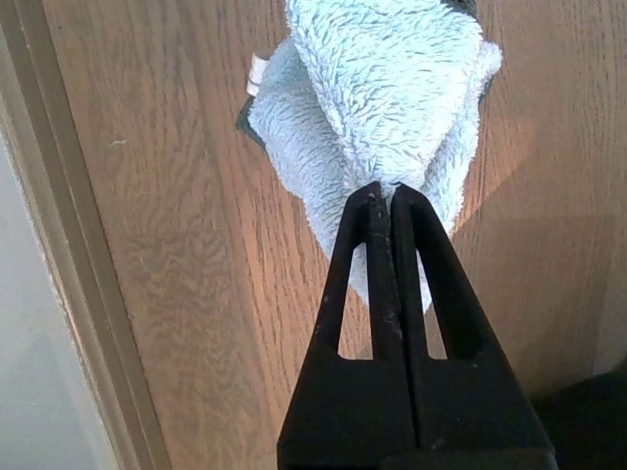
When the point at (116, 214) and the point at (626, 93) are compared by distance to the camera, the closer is the point at (626, 93).
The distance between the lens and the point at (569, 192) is 46 centimetres.
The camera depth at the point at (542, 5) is 40 centimetres.
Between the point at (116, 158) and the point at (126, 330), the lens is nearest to the point at (116, 158).
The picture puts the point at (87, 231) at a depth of 49 centimetres.
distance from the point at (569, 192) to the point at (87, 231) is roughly 44 centimetres
